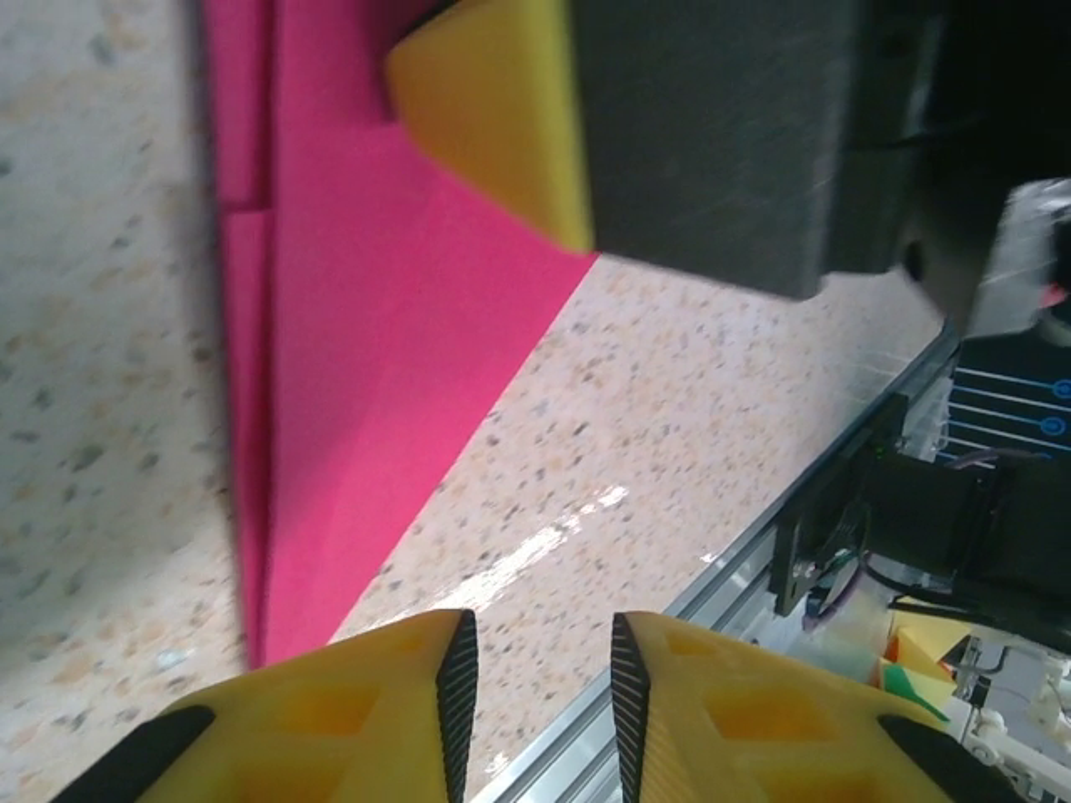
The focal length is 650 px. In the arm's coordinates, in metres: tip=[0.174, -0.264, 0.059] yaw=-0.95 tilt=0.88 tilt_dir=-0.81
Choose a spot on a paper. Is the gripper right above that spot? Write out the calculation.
Paper: pixel (370, 335)
Spot straight below the gripper: (342, 519)
Error right in the image ≈ 0.010 m
Error up in the image ≈ 0.035 m
Image right, in the arm's axes = (cos(yaw), sin(yaw)) = (cos(-0.95), sin(-0.95)) = (0.582, -0.813)
Image up, in the arm's axes = (-sin(yaw), cos(yaw)) = (0.813, 0.582)
Move = error right × image right + error up × image up = 0.010 × (0.582, -0.813) + 0.035 × (0.813, 0.582) = (0.034, 0.012) m
New position = tip + move = (0.174, -0.264) + (0.034, 0.012) = (0.208, -0.252) m
Distance to move = √(0.034² + 0.012²) = 0.036 m
Lined up (within 0.02 m)? 0.036 ≥ 0.02, so no
